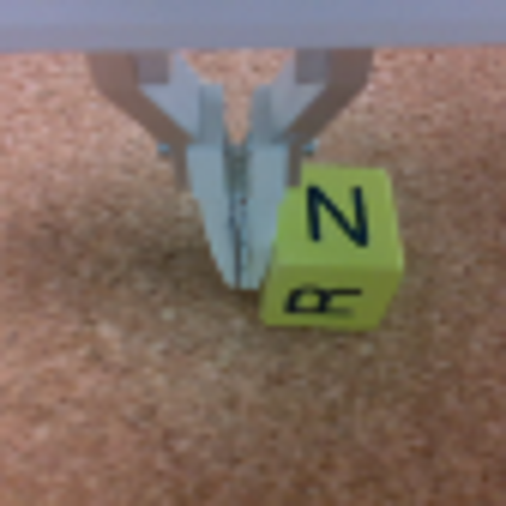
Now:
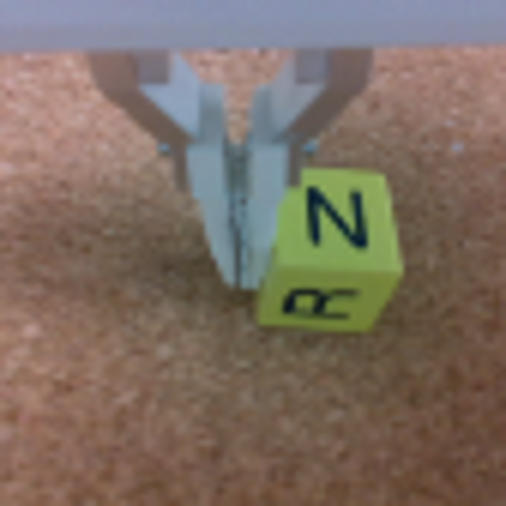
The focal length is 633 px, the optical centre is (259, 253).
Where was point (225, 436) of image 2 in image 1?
[438, 436]
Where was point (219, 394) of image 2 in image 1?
[427, 394]
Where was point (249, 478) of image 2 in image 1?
[467, 479]
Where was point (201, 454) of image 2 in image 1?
[416, 452]
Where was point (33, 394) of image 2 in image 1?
[250, 383]
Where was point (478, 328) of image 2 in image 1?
out of view
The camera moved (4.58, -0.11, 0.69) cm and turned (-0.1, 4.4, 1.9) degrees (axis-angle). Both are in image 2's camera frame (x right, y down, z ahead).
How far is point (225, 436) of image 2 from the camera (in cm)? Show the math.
In image 1: (438, 436)
Lens distortion: small
With the camera's turn undone = (438, 436) rotated by (0.1, -4.4, -1.9) degrees = (392, 426)
Parallax in x = 392 - 225 = 167 px
Pixels from centre = 392 - 259 = 133 px
Depth = (focal length * move right - pixels from centre * move ahead) / parallax = (633 * 4.58 - 133 * 0.69) / 167 = (2899.14 - 91.77) / 167 = 2807.37 / 167 = 16.8 cm
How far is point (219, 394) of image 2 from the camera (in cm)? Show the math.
In image 1: (427, 394)
Lens distortion: small
With the camera's turn undone = (427, 394) rotated by (0.1, -4.4, -1.9) degrees = (380, 386)
Parallax in x = 380 - 219 = 161 px
Pixels from centre = 380 - 259 = 121 px
Depth = (focal length * move right - pixels from centre * move ahead) / parallax = (633 * 4.58 - 121 * 0.69) / 161 = (2899.14 - 83.49) / 161 = 2815.65 / 161 = 17.5 cm
